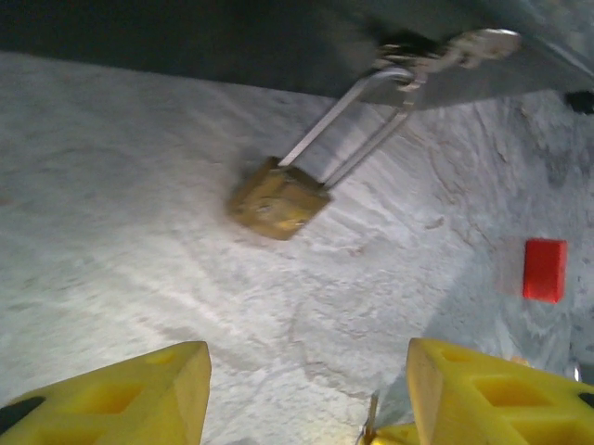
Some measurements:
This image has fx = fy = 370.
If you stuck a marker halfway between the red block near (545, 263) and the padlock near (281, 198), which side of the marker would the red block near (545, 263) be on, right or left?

Right.

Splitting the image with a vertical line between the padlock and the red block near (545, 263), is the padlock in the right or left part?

Left.

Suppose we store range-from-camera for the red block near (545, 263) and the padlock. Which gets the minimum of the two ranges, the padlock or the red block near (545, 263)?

The padlock.

